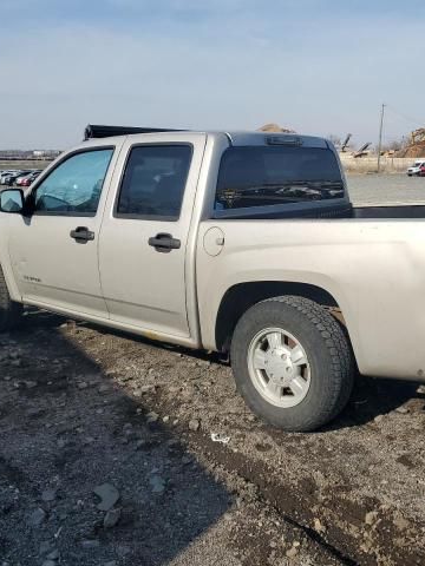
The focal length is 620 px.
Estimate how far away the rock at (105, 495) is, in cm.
311.0
